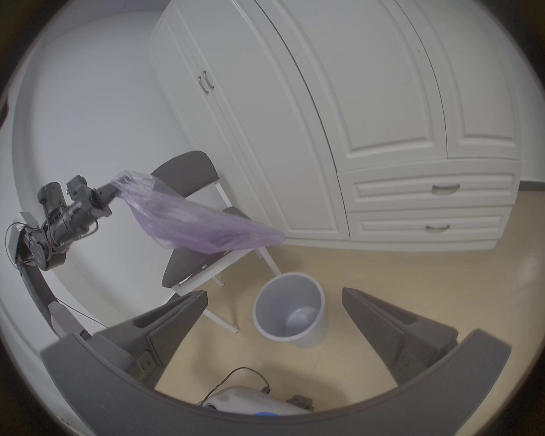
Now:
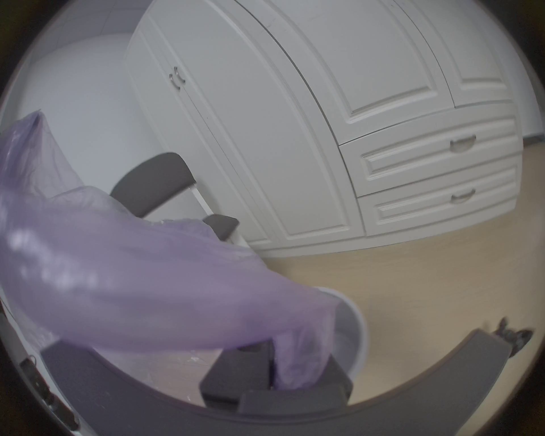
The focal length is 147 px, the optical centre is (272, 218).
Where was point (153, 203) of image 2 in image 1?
[183, 194]
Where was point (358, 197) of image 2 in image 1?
[346, 212]
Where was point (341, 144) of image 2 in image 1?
[339, 171]
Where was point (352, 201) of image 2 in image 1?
[342, 214]
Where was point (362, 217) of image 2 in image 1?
[348, 226]
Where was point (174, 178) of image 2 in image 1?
[202, 174]
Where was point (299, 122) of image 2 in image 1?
[309, 148]
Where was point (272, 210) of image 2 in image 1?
[279, 208]
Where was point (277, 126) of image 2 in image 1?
[292, 147]
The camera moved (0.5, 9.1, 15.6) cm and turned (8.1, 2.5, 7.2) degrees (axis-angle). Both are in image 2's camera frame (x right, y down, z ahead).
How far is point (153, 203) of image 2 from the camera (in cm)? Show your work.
Match in image 1: (183, 194)
Lens distortion: too large to triangulate
Depth by eye ~ 49.8 cm
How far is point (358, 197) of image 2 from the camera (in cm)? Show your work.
Match in image 1: (346, 212)
Lens distortion: too large to triangulate
Depth by eye ~ 46.0 cm
